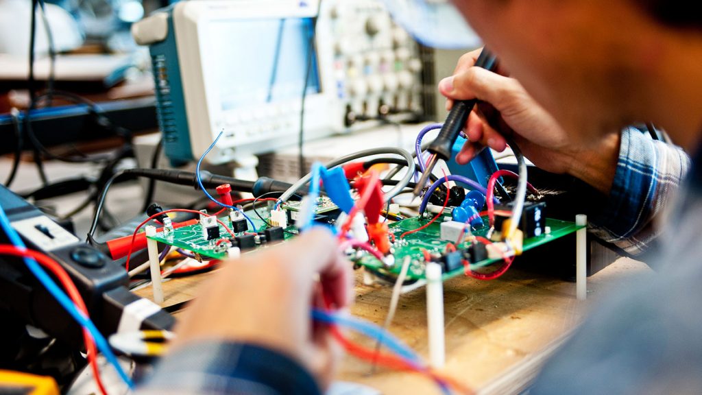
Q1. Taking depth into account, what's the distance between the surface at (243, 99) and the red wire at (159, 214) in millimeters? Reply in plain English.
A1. Measured point to point, the surface at (243, 99) and the red wire at (159, 214) are 311 mm apart.

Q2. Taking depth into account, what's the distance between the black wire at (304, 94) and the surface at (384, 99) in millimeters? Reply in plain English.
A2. Measured point to point, the black wire at (304, 94) and the surface at (384, 99) are 191 mm apart.

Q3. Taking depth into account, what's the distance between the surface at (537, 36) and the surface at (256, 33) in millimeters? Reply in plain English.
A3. Measured point to point, the surface at (537, 36) and the surface at (256, 33) are 564 mm apart.

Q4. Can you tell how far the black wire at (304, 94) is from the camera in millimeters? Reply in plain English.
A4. The camera sees the black wire at (304, 94) at a depth of 991 mm.

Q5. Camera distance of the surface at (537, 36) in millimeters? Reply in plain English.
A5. Along the camera's viewing axis, the surface at (537, 36) is 438 mm out.

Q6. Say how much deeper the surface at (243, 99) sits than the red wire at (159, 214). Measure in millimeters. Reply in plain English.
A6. Relative to the camera, the surface at (243, 99) is deeper than the red wire at (159, 214) by 280 mm.

